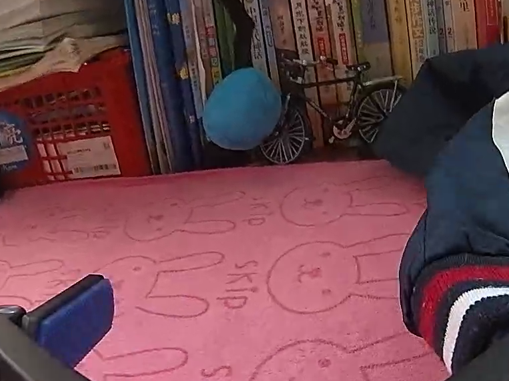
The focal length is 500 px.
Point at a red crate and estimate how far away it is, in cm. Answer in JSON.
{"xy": [45, 130], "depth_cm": 50.0}
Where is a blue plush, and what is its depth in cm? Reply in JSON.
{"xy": [241, 112], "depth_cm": 44.6}
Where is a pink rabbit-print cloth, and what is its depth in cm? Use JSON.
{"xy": [257, 299], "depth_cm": 29.8}
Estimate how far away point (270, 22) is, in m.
0.475
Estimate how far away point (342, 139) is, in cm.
49.6
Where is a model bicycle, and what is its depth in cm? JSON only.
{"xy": [371, 100], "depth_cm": 48.3}
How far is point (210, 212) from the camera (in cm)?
41.9
